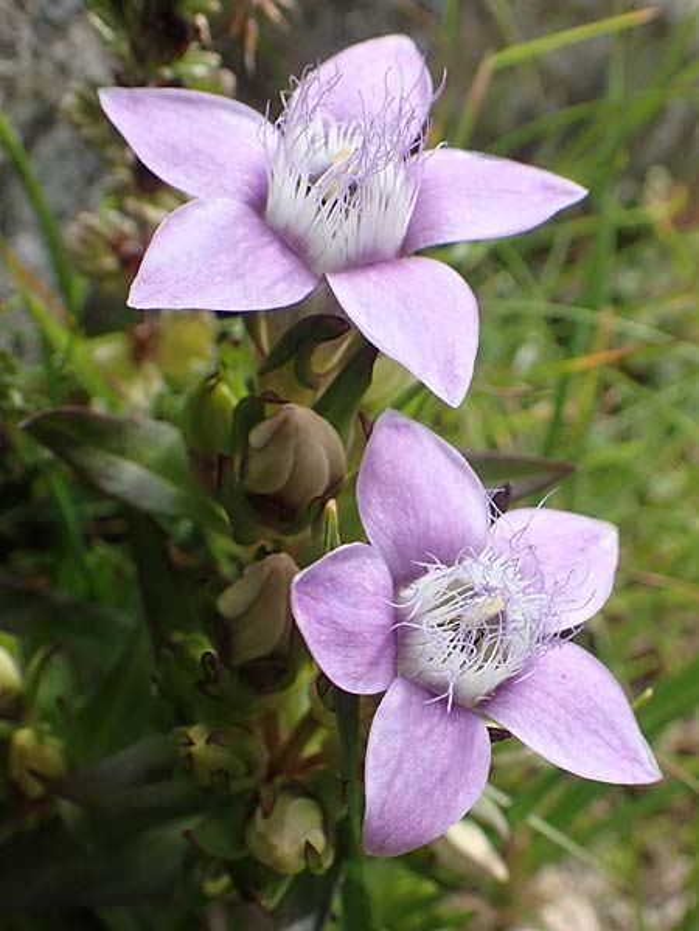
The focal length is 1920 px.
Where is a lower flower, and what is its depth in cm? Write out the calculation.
Pixel: (463, 638)
Endpoints: (392, 411), (482, 790)
Span in the image = √((482 − 392)² + (790 − 411)²) = 390 px
Physical span ≈ 1.9 cm
Distance from the camera = focal length × physical span / span in the image = 1920 × 1.9 / 390 = 9.4 cm
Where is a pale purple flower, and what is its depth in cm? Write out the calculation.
Pixel: (328, 204)
Endpoints: (109, 115), (547, 218)
Span in the image = √((547 − 109)² + (218 − 115)²) = 450 px
Physical span ≈ 2.3 cm
Distance from the camera = focal length × physical span / span in the image = 1920 × 2.3 / 450 = 9.8 cm
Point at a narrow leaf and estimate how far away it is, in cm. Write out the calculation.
Pixel: (129, 461)
Endpoints: (39, 413), (227, 525)
Span in the image = √((227 − 39)² + (525 − 413)²) = 219 px
Physical span ≈ 1.2 cm
Distance from the camera = focal length × physical span / span in the image = 1920 × 1.2 / 219 = 10.5 cm
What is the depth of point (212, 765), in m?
0.103
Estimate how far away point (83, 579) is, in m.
0.129
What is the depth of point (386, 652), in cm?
9.3
